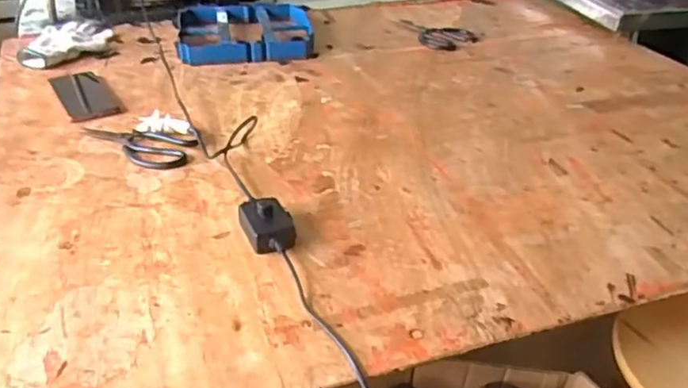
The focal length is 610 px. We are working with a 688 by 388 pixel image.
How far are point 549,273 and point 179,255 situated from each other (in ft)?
1.36

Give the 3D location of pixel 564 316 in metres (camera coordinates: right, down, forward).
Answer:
(0.227, 0.128, 0.623)

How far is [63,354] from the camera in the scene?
0.55 m

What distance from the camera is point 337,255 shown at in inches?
27.01

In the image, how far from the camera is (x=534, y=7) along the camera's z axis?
151.9 cm

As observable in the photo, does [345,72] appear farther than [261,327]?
Yes

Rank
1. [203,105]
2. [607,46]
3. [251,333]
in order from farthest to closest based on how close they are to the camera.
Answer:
[607,46] > [203,105] > [251,333]

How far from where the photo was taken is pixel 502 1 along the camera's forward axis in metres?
1.55

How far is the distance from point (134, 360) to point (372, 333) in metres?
0.23

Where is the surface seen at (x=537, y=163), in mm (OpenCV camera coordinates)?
(273, -40, 871)

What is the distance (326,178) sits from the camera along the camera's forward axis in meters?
0.82

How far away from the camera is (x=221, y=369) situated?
544mm

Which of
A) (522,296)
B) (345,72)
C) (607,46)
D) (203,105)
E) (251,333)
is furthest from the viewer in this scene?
(607,46)

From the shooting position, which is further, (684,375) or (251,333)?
(684,375)

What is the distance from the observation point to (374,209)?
30.05 inches

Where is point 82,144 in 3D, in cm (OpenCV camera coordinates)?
(-37.8, -6.9, 88.0)

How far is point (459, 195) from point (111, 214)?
439 millimetres

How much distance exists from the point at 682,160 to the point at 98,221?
80.3 centimetres

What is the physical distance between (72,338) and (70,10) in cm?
100.8

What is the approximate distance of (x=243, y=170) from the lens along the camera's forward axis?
0.83 m

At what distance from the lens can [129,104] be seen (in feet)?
3.27

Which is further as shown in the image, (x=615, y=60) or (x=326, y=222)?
(x=615, y=60)

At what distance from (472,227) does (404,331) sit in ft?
0.65
